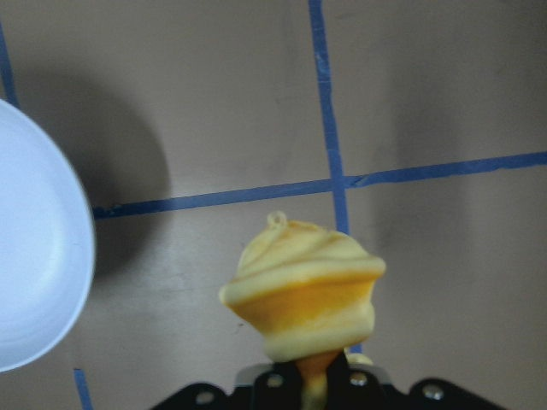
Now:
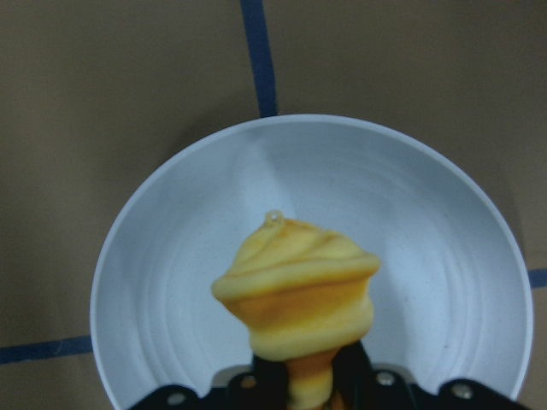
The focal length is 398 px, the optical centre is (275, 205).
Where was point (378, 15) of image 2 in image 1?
[68, 39]
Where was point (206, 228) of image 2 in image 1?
out of view
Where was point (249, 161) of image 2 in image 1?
out of view
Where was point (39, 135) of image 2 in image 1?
out of view
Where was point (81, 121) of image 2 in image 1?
out of view
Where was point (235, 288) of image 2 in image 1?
moved
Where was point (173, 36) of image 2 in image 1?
out of view
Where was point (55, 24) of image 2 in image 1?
out of view
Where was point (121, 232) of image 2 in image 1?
out of view
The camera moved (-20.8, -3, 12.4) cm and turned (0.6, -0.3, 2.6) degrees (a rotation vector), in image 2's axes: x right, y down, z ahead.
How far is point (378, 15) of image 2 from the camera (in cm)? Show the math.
In image 1: (68, 39)
Lens distortion: small
Without the rotation = (68, 39) rotated by (-0.6, 0.3, -2.6) degrees = (64, 54)
Parallax in x = 64 - 378 = -314 px
Pixels from centre = 64 - 275 = -211 px
Depth = (focal length × move right - pixels from centre × move ahead) / parallax = (398 × (-20.8) - (-211) × 12.4) / (-314) = (-8278.4 - (-2616.4)) / (-314) = -5662 / (-314) = 18.0 cm
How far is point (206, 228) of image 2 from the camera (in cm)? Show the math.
In image 1: out of view, so can't triangulate
Estimated depth ≈ 20.1 cm
